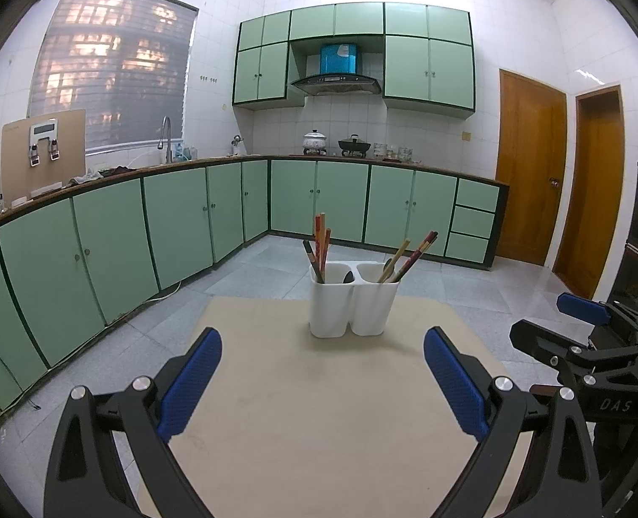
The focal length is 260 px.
Need the closer of the beige table seen at column 322, row 427 and the white two-compartment utensil holder seen at column 358, row 303 to the camera.
a: the white two-compartment utensil holder b: the beige table
b: the beige table
Need the closer of the spot at column 464, row 92 and the spot at column 315, row 100 to the camera.
a: the spot at column 315, row 100 b: the spot at column 464, row 92
b: the spot at column 464, row 92
Need the closer of the spot at column 107, row 310 and the spot at column 214, row 264 to the camera.
a: the spot at column 107, row 310 b: the spot at column 214, row 264
a: the spot at column 107, row 310
Need the closer of the spot at column 369, row 121 and the spot at column 466, row 322 to the camera.
a: the spot at column 369, row 121 b: the spot at column 466, row 322
b: the spot at column 466, row 322
Depth estimate for the spot at column 177, row 66, please.
a: 4.70 m b: 1.48 m c: 2.64 m
b: 1.48 m
What is the Euclidean distance between the white two-compartment utensil holder seen at column 358, row 303 and the beige table seen at column 322, row 427?
a: 0.21 m b: 0.14 m
a: 0.21 m
For the log: distance between the spot at column 369, row 121 and the spot at column 464, row 92?
a: 0.37 m b: 0.62 m c: 1.74 m d: 1.04 m
d: 1.04 m
